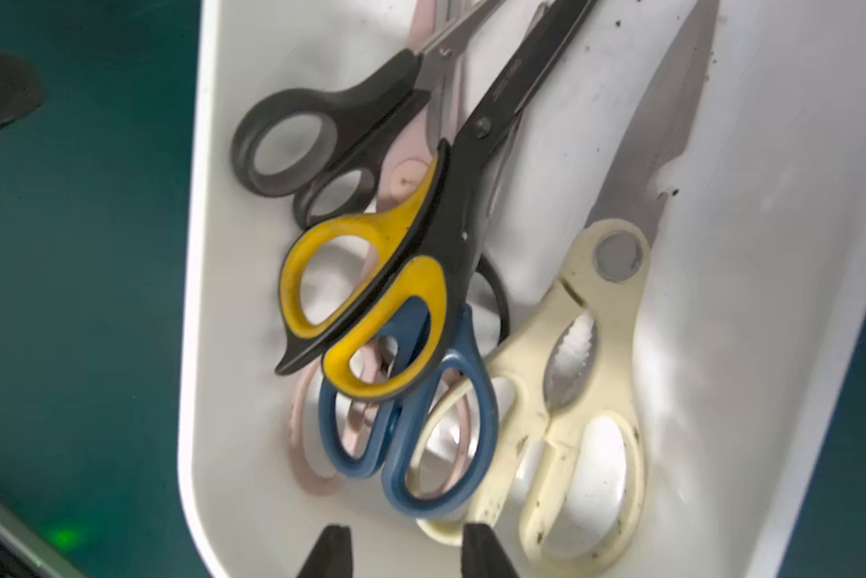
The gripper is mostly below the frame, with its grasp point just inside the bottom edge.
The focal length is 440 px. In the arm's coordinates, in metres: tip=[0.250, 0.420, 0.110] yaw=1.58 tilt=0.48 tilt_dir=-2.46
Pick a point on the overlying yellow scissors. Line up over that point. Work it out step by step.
Overlying yellow scissors: at (598, 288)
Going straight down, the gripper lands at: (452, 427)
Gap right in the picture ≈ 0.049 m
Gap up in the picture ≈ 0.054 m
Picture right, in the arm's axes = (cos(yaw), sin(yaw)) = (cos(1.58), sin(1.58)) = (-0.009, 1.000)
Picture up, in the arm's axes = (-sin(yaw), cos(yaw)) = (-1.000, -0.009)
Move = gap right × picture right + gap up × picture up = 0.049 × (-0.009, 1.000) + 0.054 × (-1.000, -0.009) = (-0.054, 0.049) m
Target = tip + move = (0.250, 0.420) + (-0.054, 0.049) = (0.196, 0.469) m
Distance to move = √((-0.054)² + 0.049²) = 0.073 m
Lined up before moving (within 0.02 m)? 0.073 ≥ 0.02, so no
